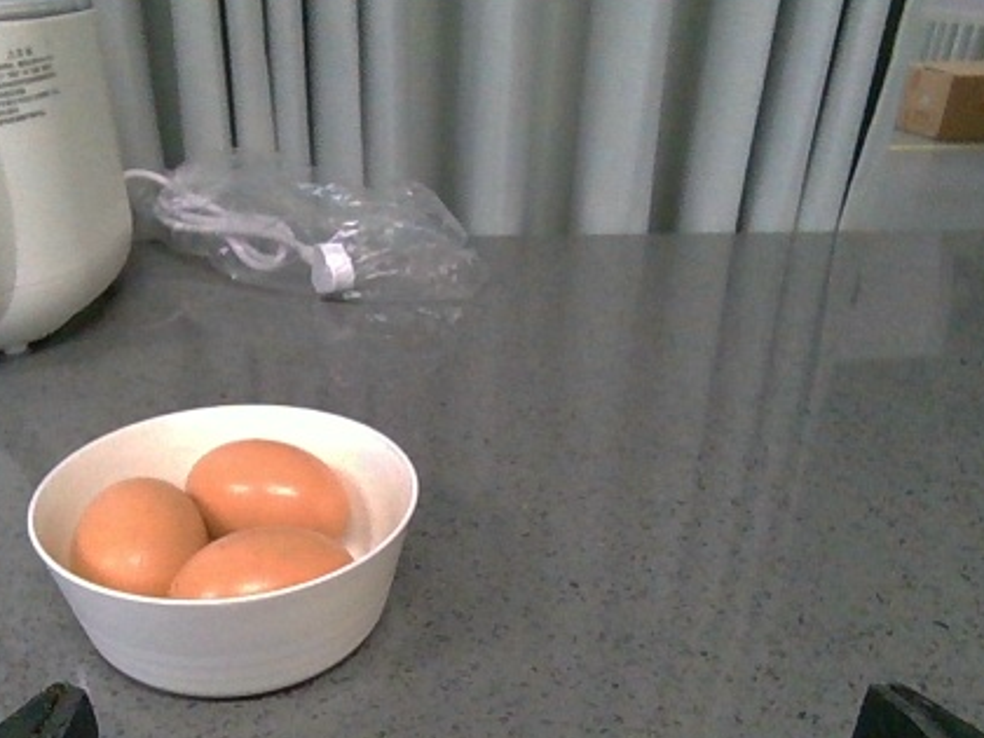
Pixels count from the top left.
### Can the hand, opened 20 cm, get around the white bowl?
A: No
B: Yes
B

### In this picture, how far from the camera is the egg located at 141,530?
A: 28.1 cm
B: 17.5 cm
A

